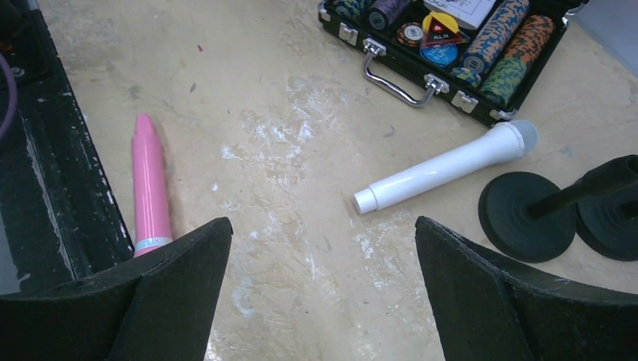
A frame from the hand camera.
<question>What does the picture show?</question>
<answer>A gripper's two dark fingers are over a worn, pale surface with a white microphone, a pink microphone-like object, a case of poker chips and round black bases.</answer>
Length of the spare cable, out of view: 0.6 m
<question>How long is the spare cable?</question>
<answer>0.6 m</answer>
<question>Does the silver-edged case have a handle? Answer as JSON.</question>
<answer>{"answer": "yes"}</answer>
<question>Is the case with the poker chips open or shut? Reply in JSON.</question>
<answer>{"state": "open"}</answer>
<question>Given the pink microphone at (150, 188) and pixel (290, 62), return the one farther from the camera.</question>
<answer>Pixel (290, 62).</answer>
